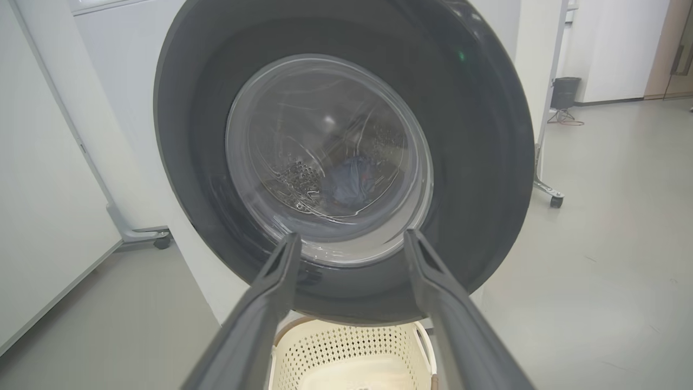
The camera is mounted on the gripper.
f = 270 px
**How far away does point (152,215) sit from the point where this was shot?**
Around 108.8 centimeters.

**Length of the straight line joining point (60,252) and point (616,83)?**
I'd say 426.1 centimeters.

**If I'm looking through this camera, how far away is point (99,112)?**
Its depth is about 89.1 centimeters.

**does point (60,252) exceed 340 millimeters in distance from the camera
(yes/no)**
yes

